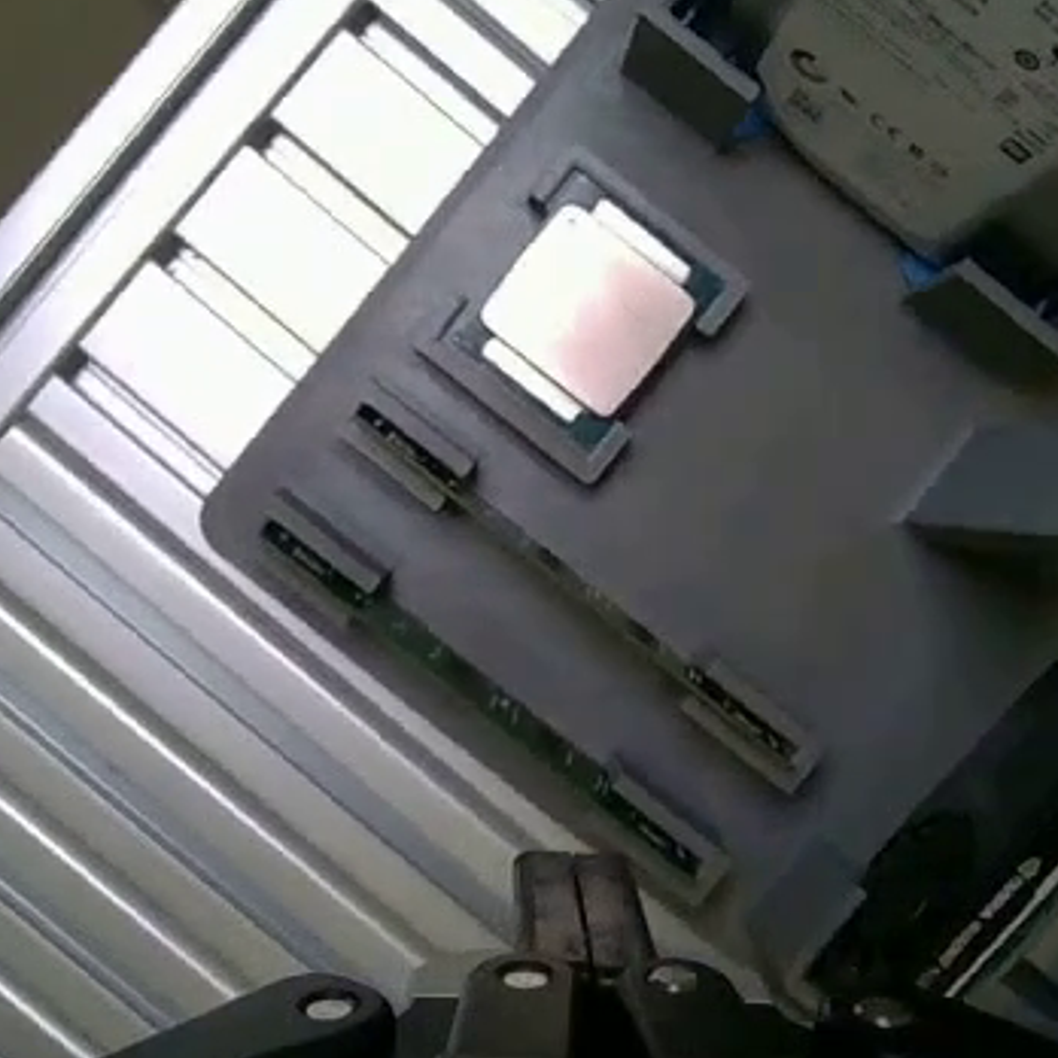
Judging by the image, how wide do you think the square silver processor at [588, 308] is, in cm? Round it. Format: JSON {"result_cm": 4}
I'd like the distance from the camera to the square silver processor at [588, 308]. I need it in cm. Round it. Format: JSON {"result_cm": 30}
